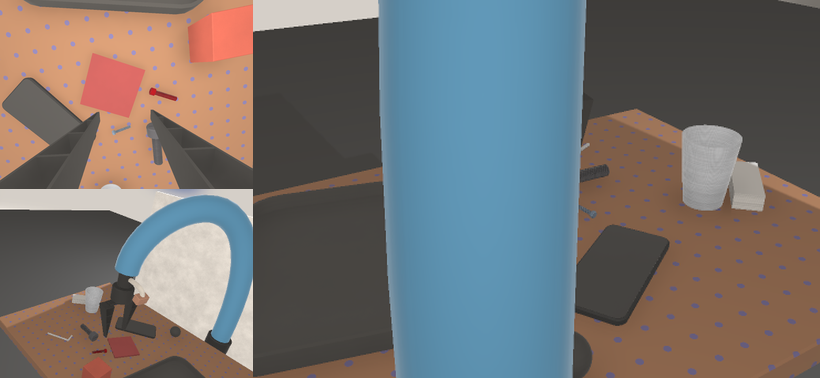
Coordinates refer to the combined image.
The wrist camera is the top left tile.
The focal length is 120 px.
Tell me the distance from the viewpoint to the bolt located at 120,130. Give it in centimeters. Roughly is fine. Say it as you would aloud.
twenty-two centimetres
Tell me the distance from the viewpoint to the surface at 63,94. Give it in centimeters. Roughly is fine. Say it as you would aloud.
twenty centimetres
Tell me the distance from the viewpoint to the tile located at 111,85. Give it in centimeters. Roughly is fine. Say it as you would aloud.
twenty centimetres
Tell me the distance from the viewpoint to the cube located at 222,35. Give it in centimeters. Roughly is fine. Say it as you would aloud.
fourteen centimetres
Tell me the distance from the viewpoint to the phone located at 40,111. Give it in centimeters. Roughly is fine. Say it as you would aloud.
twenty centimetres
Tell me the distance from the viewpoint to the surface at 234,120. Give it in centimeters. Roughly is fine. Say it as you would aloud.
twenty-two centimetres
For this image, is the camera closer to the surface at 146,139 or not, when compared with the surface at 46,102?
no
